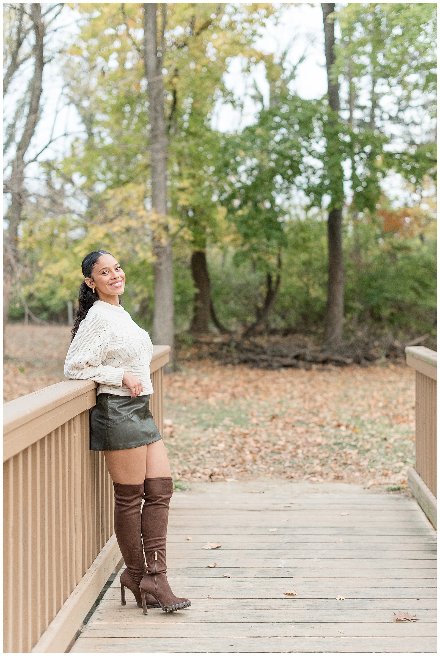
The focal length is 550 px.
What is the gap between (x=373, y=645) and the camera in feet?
8.40

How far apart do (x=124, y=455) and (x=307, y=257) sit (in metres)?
16.1

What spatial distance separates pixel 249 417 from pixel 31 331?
56.9 ft

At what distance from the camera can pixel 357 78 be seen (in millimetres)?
14117

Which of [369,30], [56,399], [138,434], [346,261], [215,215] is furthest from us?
[346,261]

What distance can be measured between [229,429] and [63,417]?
18.5 ft

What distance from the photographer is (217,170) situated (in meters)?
13.3

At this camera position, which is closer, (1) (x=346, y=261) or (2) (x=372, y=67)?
(2) (x=372, y=67)

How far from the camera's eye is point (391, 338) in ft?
50.3

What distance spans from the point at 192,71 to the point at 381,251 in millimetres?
8049

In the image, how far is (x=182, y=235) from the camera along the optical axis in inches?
532

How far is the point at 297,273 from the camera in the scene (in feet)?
60.5

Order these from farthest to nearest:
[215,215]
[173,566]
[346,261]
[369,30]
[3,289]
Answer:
[346,261], [215,215], [369,30], [3,289], [173,566]

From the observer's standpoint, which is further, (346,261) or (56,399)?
(346,261)

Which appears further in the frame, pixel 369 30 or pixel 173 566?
pixel 369 30

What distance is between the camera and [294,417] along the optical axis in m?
8.66

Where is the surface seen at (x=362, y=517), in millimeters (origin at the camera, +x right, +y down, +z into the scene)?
(1104, 1469, 4301)

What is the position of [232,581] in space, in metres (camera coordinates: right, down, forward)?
(0.07, 1.48, 3.23)

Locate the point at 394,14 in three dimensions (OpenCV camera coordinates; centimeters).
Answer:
(345, -621, 1095)

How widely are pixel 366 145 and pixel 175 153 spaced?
4.69m

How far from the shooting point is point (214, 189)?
13852 millimetres

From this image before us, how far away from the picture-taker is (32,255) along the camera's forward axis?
1716cm

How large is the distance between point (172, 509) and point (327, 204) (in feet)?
37.6
